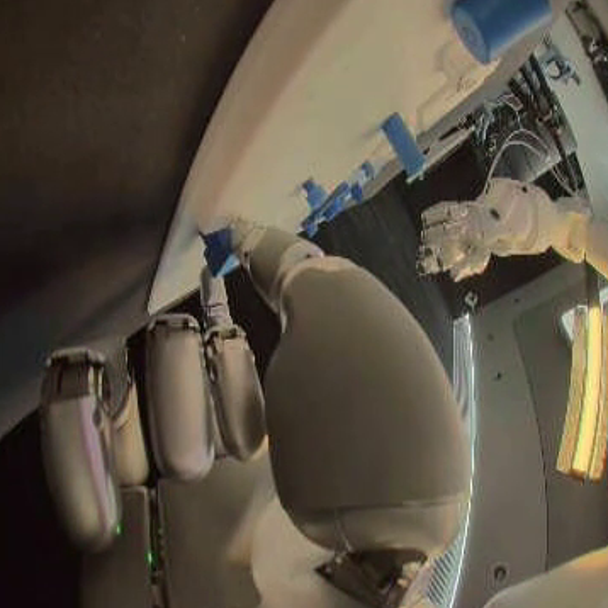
How far back from the lens is pixel column 323, row 94? Tell me briefly. -> 73mm or so.
From pixel column 472, row 415, how far is pixel column 106, row 218? Answer in a sentence. -> It comes to 2332mm.
Compute the depth of pixel column 174, row 124 in camera coordinates. Tell me briefly. -> About 61mm.
Of pixel column 90, row 292 and pixel column 367, row 133, which one is farther from the camera? Answer in a sentence. -> My answer is pixel column 367, row 133.
Please tell me the depth of pixel column 472, row 415 as seen from the camera. Answer in a sentence. -> I'd say 1613mm.
Say which is more distant from the camera: pixel column 106, row 218 or pixel column 143, row 279. Answer in a sentence. -> It's pixel column 143, row 279.
Pixel column 90, row 292 from pixel column 174, row 124, distance? Tell me briefly. -> Somewhere around 90mm.
